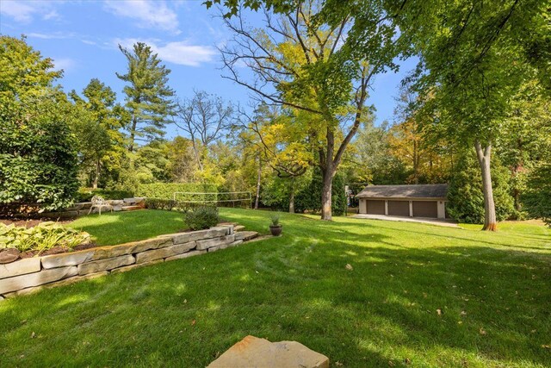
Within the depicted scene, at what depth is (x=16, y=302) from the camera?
3084 mm

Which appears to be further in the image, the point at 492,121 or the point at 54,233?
the point at 492,121

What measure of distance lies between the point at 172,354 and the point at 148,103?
28689mm

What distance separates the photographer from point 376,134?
33.0 m

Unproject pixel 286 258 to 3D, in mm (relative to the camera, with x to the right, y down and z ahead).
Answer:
(230, 1579, 5281)

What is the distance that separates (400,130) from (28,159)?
28.9 m

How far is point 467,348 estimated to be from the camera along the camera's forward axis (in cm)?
244

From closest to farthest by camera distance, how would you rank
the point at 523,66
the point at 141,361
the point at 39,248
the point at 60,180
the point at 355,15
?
the point at 141,361, the point at 39,248, the point at 355,15, the point at 523,66, the point at 60,180

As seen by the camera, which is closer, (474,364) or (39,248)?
(474,364)

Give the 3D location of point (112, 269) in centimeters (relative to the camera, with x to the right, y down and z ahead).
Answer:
(-269, 140, 408)

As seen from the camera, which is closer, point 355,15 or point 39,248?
point 39,248

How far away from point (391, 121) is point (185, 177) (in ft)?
82.4

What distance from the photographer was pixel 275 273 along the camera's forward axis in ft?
14.4

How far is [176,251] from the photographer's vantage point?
4.92m

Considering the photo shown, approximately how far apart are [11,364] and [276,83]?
12605 mm

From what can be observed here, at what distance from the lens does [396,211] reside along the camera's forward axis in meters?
25.3

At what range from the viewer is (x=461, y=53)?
17.1 feet

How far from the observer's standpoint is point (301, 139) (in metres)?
14.4

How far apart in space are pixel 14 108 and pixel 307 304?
9.87m

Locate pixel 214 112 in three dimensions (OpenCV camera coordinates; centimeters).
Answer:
(-714, -841, 2912)

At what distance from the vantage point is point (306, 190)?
875 inches

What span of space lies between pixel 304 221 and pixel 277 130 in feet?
20.8

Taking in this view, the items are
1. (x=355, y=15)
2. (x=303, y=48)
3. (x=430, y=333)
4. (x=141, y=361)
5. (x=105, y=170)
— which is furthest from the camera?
(x=105, y=170)
